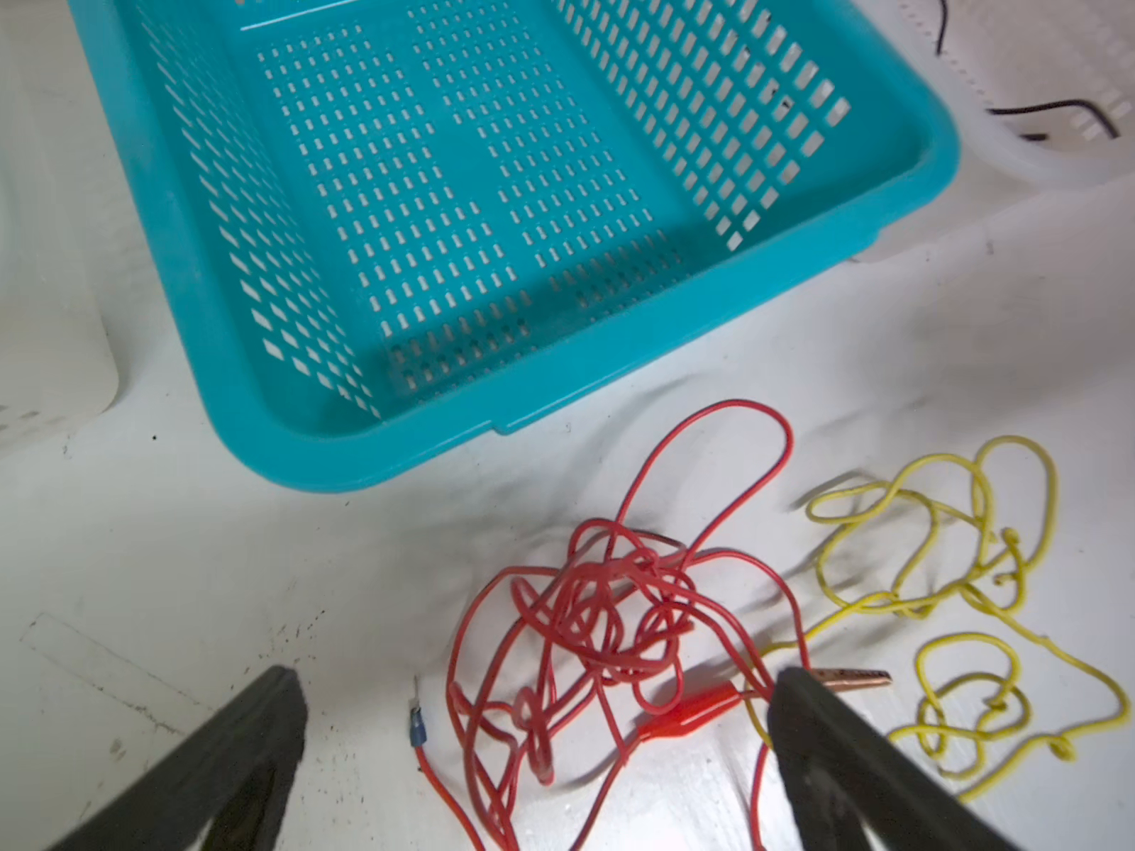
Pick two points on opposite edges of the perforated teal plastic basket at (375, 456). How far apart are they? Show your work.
True size: about 21.3 cm
Edge pixels: (150, 246), (869, 246)
Size in pixels = 869 - 150 = 719 px
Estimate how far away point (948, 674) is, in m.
0.213
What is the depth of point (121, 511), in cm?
20.6
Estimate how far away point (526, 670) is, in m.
0.200
